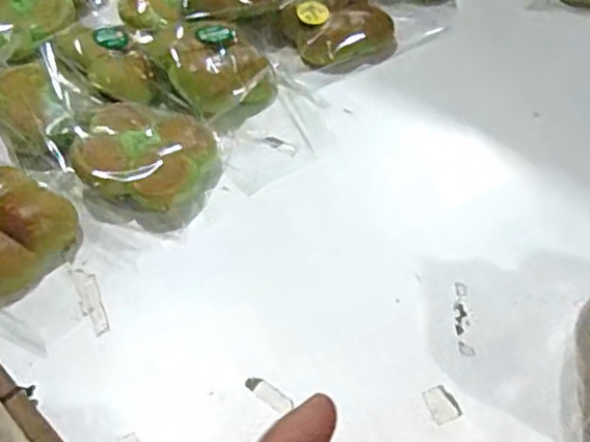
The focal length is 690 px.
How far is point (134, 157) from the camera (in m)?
0.60
